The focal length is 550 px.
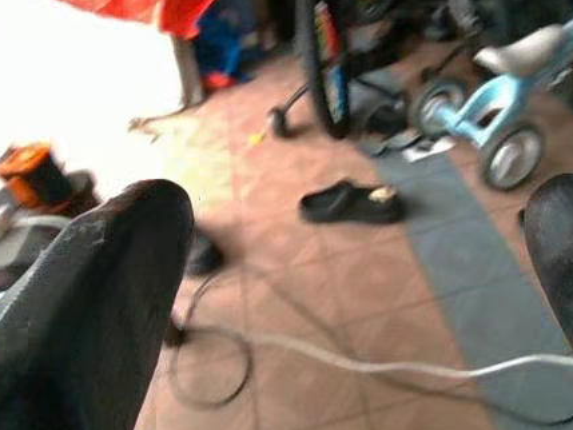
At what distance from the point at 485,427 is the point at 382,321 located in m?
0.260

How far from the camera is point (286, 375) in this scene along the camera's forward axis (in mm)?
1022

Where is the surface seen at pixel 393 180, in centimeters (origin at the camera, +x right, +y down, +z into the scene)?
(26.5, -8.5, 131.6)

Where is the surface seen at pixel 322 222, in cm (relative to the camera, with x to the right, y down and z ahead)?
(8.6, 1.5, 126.1)

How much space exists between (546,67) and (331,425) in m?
0.898

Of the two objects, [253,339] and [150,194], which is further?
[253,339]

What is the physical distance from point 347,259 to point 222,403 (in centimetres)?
38.2

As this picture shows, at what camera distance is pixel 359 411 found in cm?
93.7

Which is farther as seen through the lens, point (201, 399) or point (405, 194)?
point (405, 194)

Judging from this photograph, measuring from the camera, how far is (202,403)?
1.030 meters

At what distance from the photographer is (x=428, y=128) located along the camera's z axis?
1.352 meters

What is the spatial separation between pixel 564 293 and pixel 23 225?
83.8 centimetres

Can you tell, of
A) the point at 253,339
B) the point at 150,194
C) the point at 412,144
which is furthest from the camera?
the point at 412,144

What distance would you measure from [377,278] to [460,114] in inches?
18.35

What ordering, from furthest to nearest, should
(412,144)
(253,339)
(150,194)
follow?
(412,144) > (253,339) > (150,194)

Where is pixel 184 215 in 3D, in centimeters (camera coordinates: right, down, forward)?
(-1.9, 0.0, 10.3)

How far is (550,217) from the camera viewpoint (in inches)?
3.57

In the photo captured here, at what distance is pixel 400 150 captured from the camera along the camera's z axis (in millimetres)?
1389

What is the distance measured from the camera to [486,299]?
1012 mm

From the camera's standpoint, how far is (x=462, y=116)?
126.2 centimetres

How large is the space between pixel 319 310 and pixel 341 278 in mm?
87

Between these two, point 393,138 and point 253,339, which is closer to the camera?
point 253,339

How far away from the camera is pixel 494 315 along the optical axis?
98.6 cm
